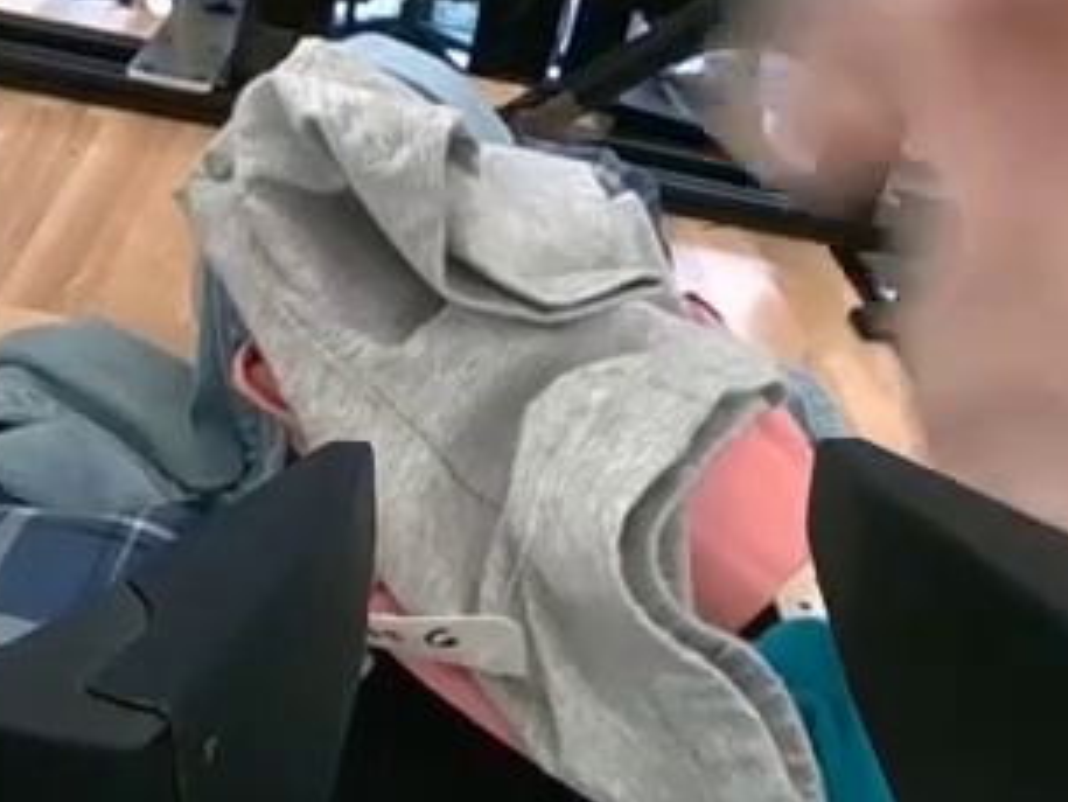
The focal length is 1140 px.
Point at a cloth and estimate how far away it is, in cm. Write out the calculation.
Position in the image: (439, 267)
Endpoints: (263, 79), (817, 779)
Apparent size = sqrt((817 - 263)^2 + (779 - 79)^2) = 893 px
True size ≈ 18.6 cm
Distance = focal length * true size / apparent size = 1140 * 18.6 / 893 = 23.7 cm
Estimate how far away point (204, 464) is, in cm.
34.9
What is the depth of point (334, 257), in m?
0.26
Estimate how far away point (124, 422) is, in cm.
34.4
